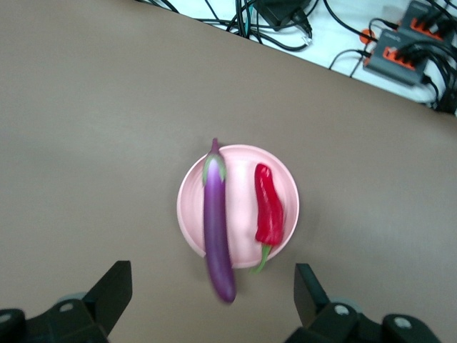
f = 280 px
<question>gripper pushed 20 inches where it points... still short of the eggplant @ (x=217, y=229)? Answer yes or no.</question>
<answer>no</answer>
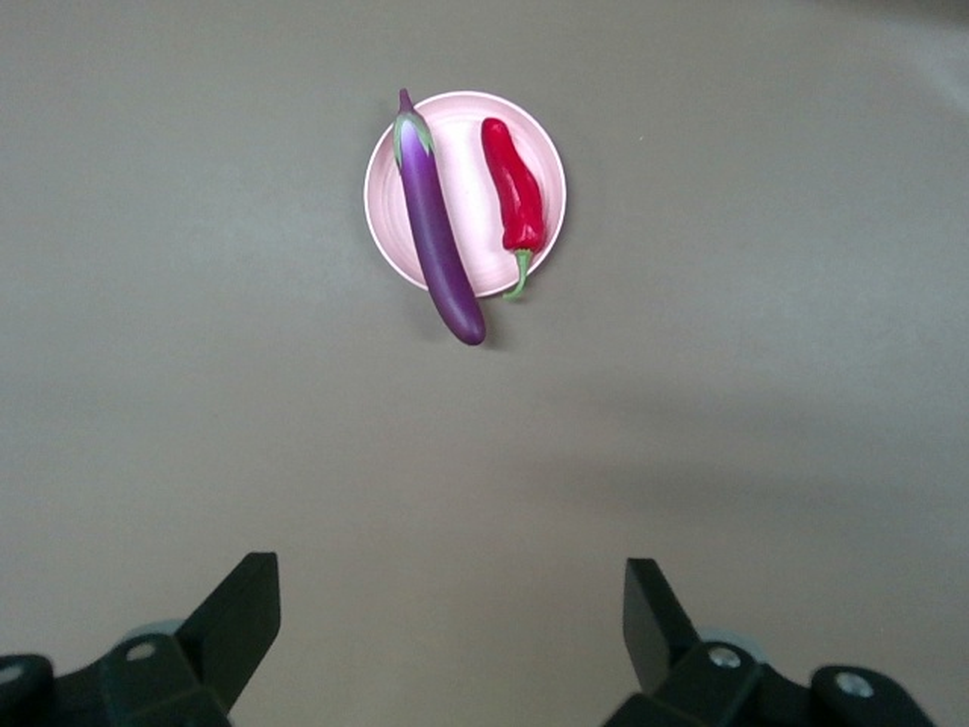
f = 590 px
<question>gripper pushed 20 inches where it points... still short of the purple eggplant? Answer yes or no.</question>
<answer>no</answer>
